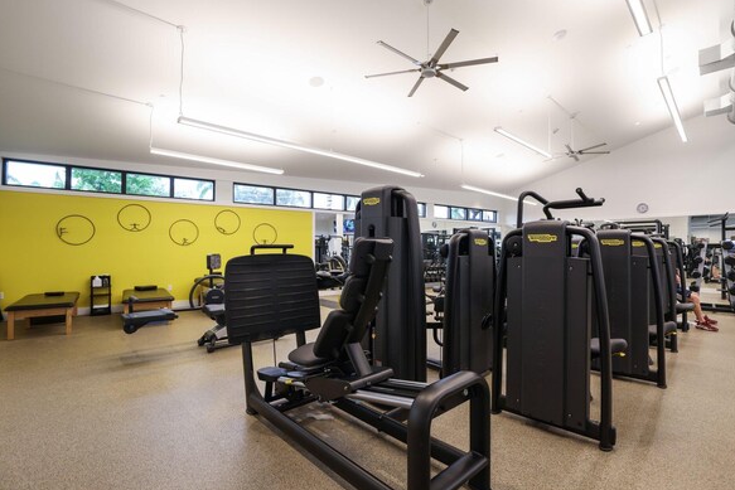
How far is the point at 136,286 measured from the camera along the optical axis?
713 centimetres

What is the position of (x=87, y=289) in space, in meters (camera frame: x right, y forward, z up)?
(-5.33, 6.80, -0.84)

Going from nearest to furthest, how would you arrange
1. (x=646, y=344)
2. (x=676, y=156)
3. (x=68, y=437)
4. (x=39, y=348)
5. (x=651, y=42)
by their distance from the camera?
(x=68, y=437)
(x=646, y=344)
(x=39, y=348)
(x=651, y=42)
(x=676, y=156)

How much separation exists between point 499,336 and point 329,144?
6045 millimetres

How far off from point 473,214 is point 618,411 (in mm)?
11576

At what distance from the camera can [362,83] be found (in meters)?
5.64

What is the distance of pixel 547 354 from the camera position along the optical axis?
215cm

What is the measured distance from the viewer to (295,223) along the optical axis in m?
9.22

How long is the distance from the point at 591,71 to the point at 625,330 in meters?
5.42

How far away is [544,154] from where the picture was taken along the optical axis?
25.2 feet

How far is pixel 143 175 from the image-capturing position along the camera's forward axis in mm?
7420

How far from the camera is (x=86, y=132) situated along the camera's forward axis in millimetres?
5917

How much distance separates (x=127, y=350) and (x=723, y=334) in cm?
792

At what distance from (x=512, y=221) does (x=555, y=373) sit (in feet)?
42.9

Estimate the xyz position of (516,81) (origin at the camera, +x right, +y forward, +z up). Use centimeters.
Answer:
(270, 612, 296)

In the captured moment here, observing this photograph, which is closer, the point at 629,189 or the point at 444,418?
the point at 444,418

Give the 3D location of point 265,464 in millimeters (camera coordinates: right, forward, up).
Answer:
(-574, 1978, -1244)

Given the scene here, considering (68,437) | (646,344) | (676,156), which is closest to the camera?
(68,437)

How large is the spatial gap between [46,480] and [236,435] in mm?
939

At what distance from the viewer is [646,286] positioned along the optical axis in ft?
9.74

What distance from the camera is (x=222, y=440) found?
2.25 meters

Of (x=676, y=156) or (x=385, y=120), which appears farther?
(x=676, y=156)

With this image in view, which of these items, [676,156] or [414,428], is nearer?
[414,428]
